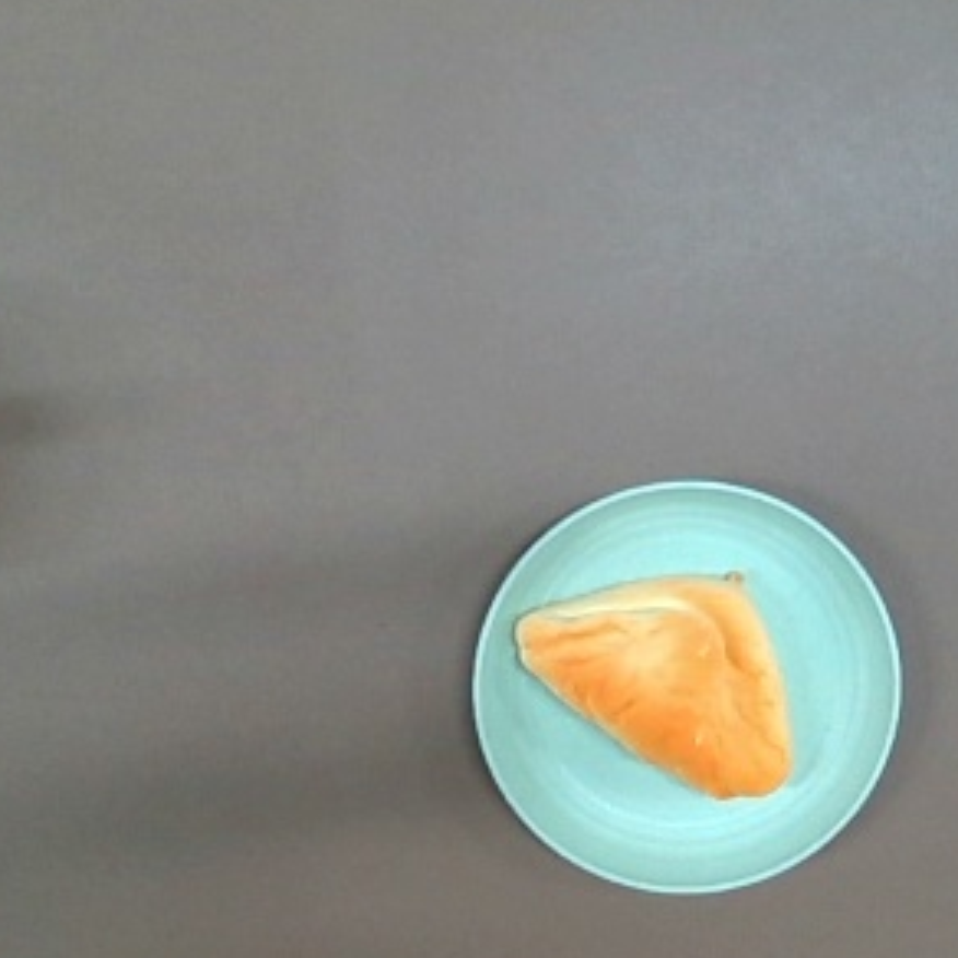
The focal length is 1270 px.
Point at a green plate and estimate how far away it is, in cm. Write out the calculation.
Location: (605, 808)
Edge pixels: (474, 687), (900, 687)
Size in the image = 900 - 474 = 426 px
Actual size ≈ 20.0 cm
Distance from the camera = focal length · actual size / size in the image = 1270 · 20.0 / 426 = 59.6 cm
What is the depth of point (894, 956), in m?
0.637
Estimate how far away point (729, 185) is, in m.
0.570
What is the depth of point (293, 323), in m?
0.578
